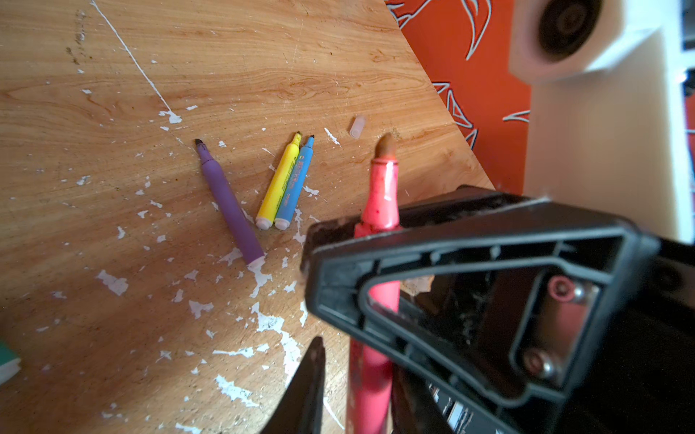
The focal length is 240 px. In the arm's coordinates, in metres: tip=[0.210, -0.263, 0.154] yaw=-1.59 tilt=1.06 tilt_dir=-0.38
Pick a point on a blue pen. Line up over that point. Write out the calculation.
Blue pen: pixel (286, 211)
Where the gripper would land: (351, 349)
Offset right in the picture ~ 0.003 m
Offset up in the picture ~ 0.112 m
Picture right, in the arm's axes = (cos(yaw), sin(yaw)) = (cos(-1.59), sin(-1.59)) = (-0.019, -1.000)
Picture up, in the arm's axes = (-sin(yaw), cos(yaw)) = (1.000, -0.019)
Move = offset right * picture right + offset up * picture up = 0.003 * (-0.019, -1.000) + 0.112 * (1.000, -0.019) = (0.112, -0.005) m
Target = tip + move = (0.210, -0.263) + (0.112, -0.005) = (0.322, -0.268) m
Distance to move = sqrt(0.112**2 + (-0.005)**2) = 0.112 m
Lined up before moving (within 0.02 m)? 0.112 >= 0.02, so no
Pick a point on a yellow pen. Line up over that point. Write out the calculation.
Yellow pen: pixel (278, 184)
Where the gripper would land: (351, 349)
Offset right in the picture ~ -0.008 m
Offset up in the picture ~ 0.138 m
Picture right, in the arm's axes = (cos(yaw), sin(yaw)) = (cos(-1.59), sin(-1.59)) = (-0.019, -1.000)
Picture up, in the arm's axes = (-sin(yaw), cos(yaw)) = (1.000, -0.019)
Move = offset right * picture right + offset up * picture up = -0.008 * (-0.019, -1.000) + 0.138 * (1.000, -0.019) = (0.138, 0.005) m
Target = tip + move = (0.210, -0.263) + (0.138, 0.005) = (0.348, -0.258) m
Distance to move = sqrt(0.138**2 + 0.005**2) = 0.138 m
Lined up before moving (within 0.02 m)? 0.138 >= 0.02, so no
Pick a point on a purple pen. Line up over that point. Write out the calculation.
Purple pen: pixel (242, 231)
Where the gripper would land: (351, 349)
Offset right in the picture ~ -0.032 m
Offset up in the picture ~ 0.085 m
Picture right, in the arm's axes = (cos(yaw), sin(yaw)) = (cos(-1.59), sin(-1.59)) = (-0.019, -1.000)
Picture up, in the arm's axes = (-sin(yaw), cos(yaw)) = (1.000, -0.019)
Move = offset right * picture right + offset up * picture up = -0.032 * (-0.019, -1.000) + 0.085 * (1.000, -0.019) = (0.086, 0.030) m
Target = tip + move = (0.210, -0.263) + (0.086, 0.030) = (0.296, -0.233) m
Distance to move = sqrt(0.086**2 + 0.030**2) = 0.091 m
Lined up before moving (within 0.02 m)? 0.091 >= 0.02, so no
